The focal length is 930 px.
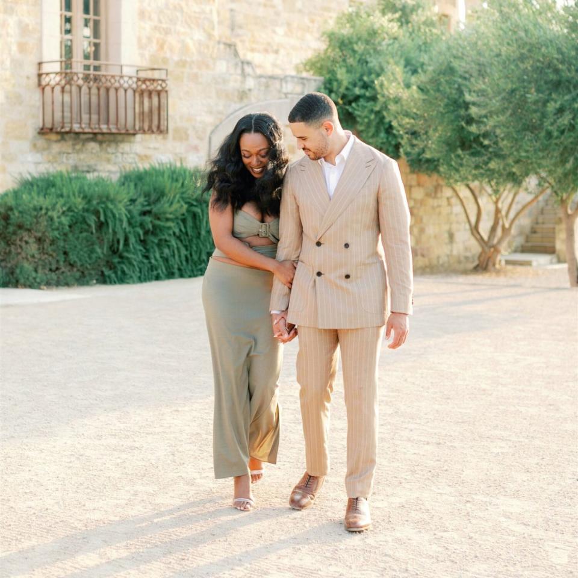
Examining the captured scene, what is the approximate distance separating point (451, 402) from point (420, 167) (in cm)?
1211

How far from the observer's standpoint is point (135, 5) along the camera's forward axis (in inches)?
583

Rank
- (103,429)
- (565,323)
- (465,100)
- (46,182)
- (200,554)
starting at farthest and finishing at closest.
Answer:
1. (465,100)
2. (46,182)
3. (565,323)
4. (103,429)
5. (200,554)

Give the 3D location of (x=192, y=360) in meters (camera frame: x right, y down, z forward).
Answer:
(-0.79, 0.59, 7.63)

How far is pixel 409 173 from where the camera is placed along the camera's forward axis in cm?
1886

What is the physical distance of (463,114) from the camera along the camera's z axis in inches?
602

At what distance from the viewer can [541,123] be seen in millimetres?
12867

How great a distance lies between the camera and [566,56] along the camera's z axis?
40.3 feet

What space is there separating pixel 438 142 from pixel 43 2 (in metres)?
6.75

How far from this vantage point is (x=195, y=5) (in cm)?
1581

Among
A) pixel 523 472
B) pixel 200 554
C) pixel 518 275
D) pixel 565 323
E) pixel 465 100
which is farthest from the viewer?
pixel 518 275

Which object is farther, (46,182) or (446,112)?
(446,112)

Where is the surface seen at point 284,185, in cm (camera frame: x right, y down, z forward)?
(-2, -44, 400)

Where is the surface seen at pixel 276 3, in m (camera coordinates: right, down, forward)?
(-0.28, -6.18, 20.12)

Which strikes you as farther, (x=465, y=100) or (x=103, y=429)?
(x=465, y=100)

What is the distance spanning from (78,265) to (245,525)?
9449mm

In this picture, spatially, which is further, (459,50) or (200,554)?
(459,50)

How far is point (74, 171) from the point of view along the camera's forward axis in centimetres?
1394

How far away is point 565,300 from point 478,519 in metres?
8.88

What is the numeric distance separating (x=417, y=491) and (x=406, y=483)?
5.3 inches

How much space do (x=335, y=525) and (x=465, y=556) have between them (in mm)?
595

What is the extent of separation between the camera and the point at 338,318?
3.88m

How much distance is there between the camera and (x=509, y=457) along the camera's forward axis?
15.9 ft
